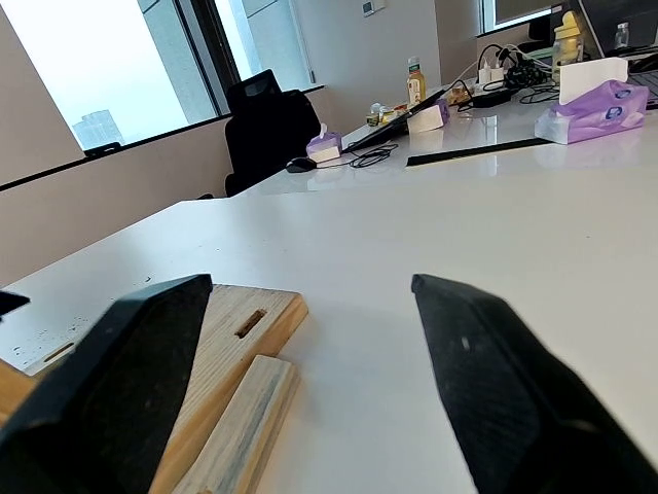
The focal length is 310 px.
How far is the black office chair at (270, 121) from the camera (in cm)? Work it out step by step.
Actual size: about 48.4 cm
Opposite edges: (227, 143), (310, 101)
Apparent size = sqrt((310 - 227)^2 + (143 - 101)^2) = 93 px
Distance = focal length * actual size / apparent size = 310 * 48.4 / 93 = 161.3 cm
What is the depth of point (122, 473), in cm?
6.1
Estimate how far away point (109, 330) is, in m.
0.066
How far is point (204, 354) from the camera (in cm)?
26.1
